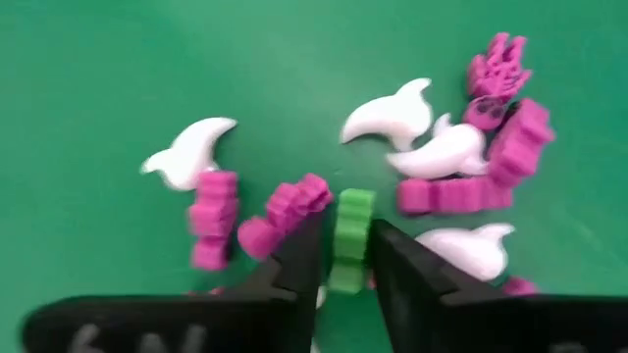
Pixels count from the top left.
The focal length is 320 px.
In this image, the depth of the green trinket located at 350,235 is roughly 3.8in.
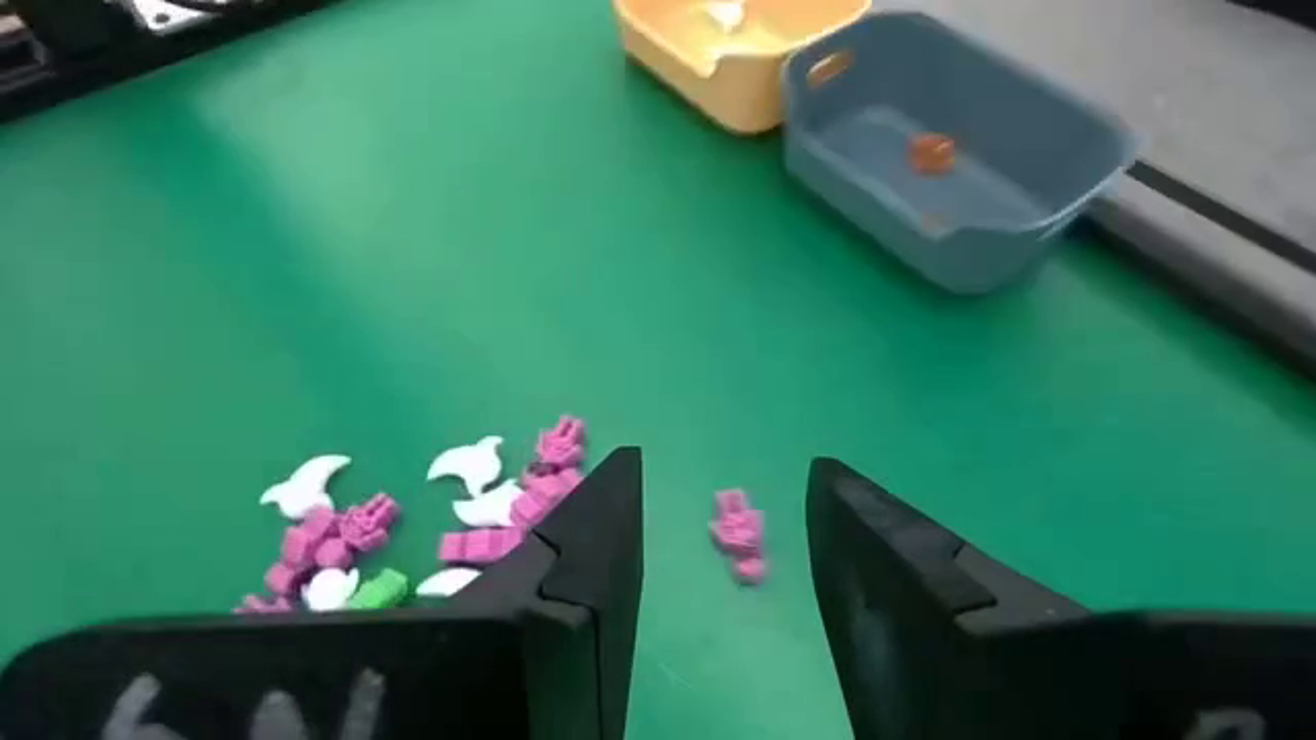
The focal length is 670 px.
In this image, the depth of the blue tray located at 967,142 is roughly 13.7in.
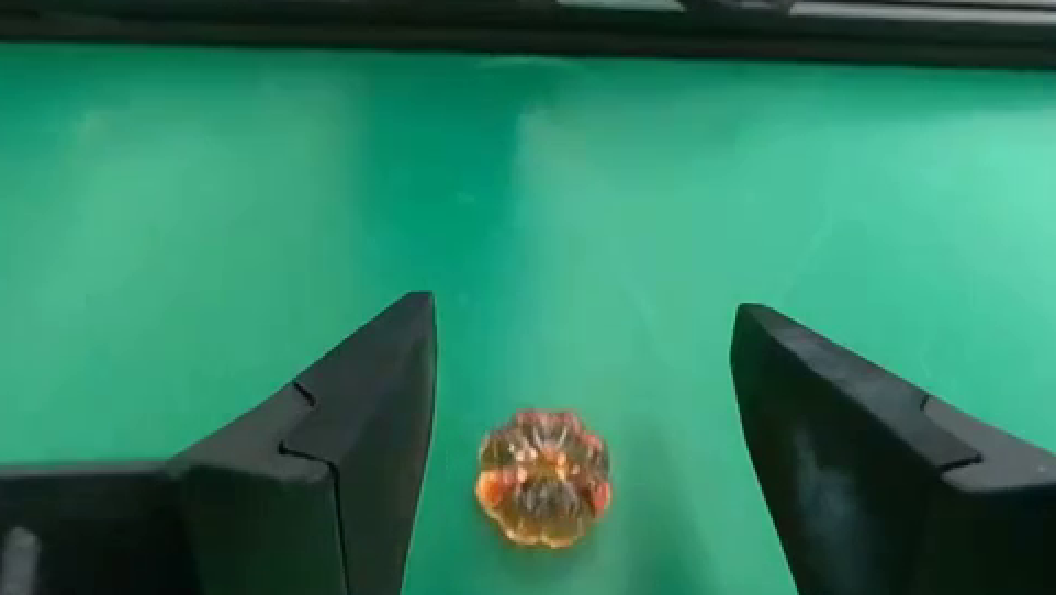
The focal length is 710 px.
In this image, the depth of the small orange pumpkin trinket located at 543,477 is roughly 4.7in.
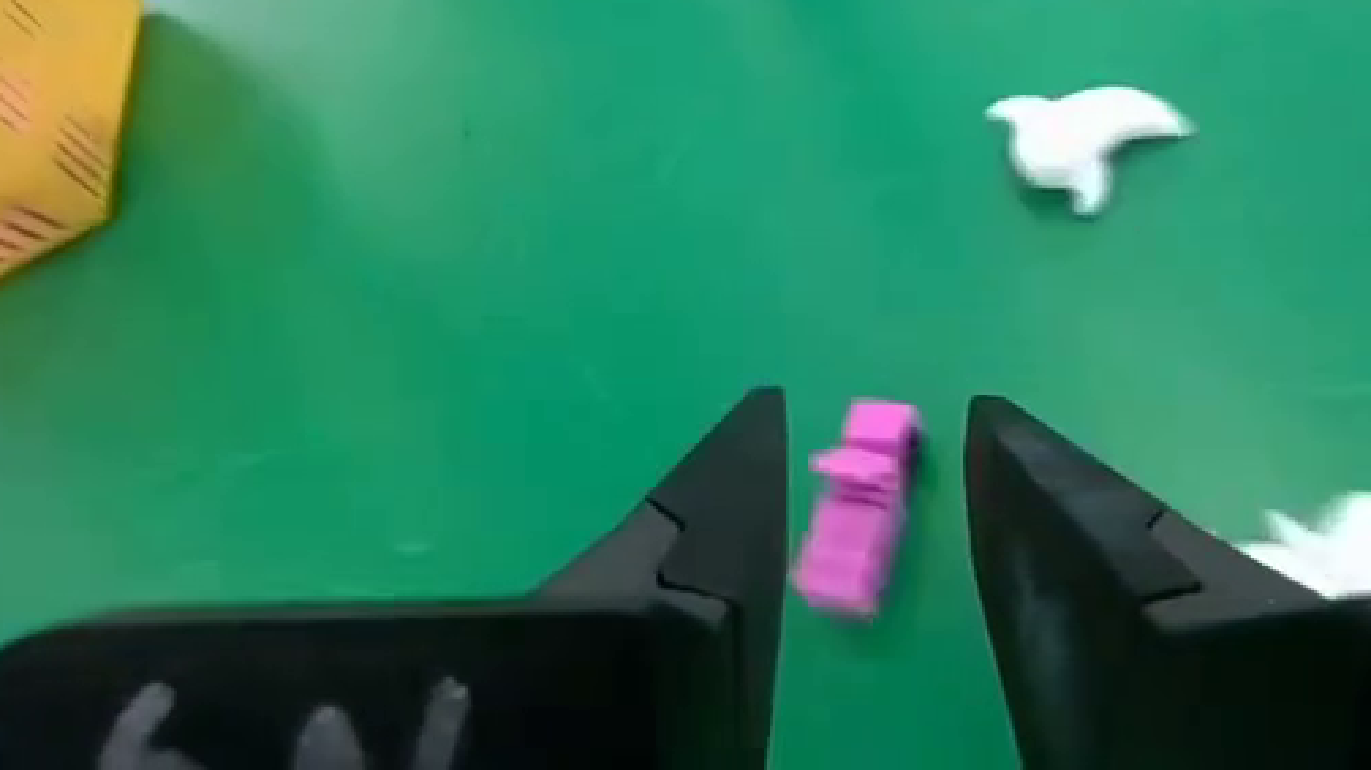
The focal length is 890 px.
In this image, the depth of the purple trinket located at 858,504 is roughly 5.4in.
